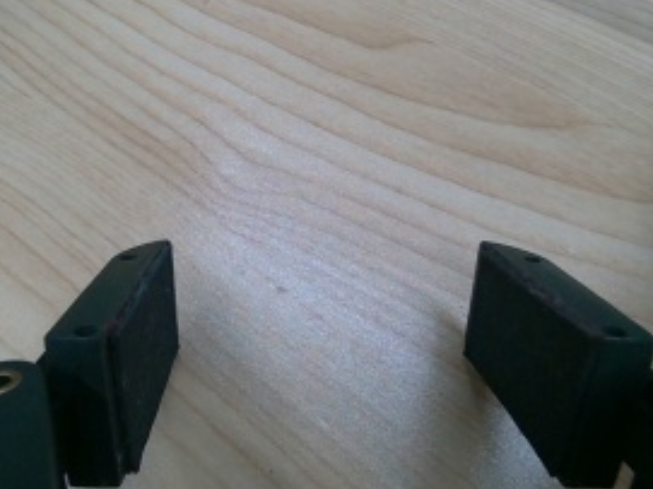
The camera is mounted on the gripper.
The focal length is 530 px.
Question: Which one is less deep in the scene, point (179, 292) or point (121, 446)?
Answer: point (121, 446)

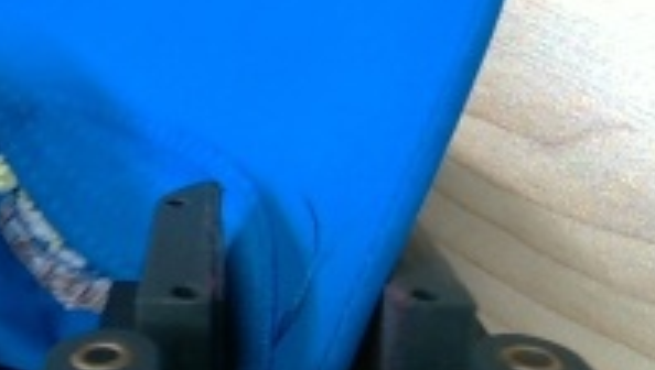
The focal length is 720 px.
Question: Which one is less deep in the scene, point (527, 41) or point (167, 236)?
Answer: point (167, 236)

